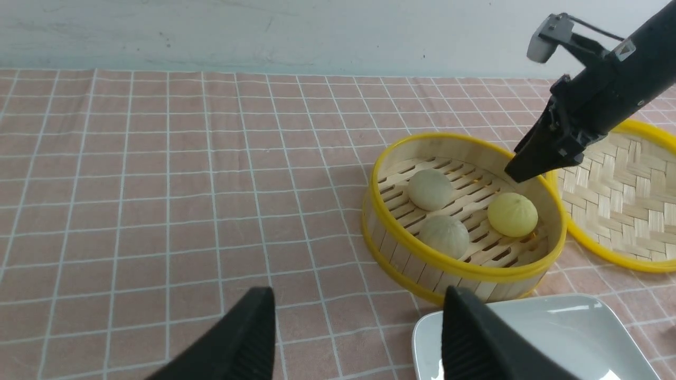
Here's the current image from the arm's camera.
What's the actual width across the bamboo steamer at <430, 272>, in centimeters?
20.7
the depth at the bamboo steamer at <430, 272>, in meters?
0.478
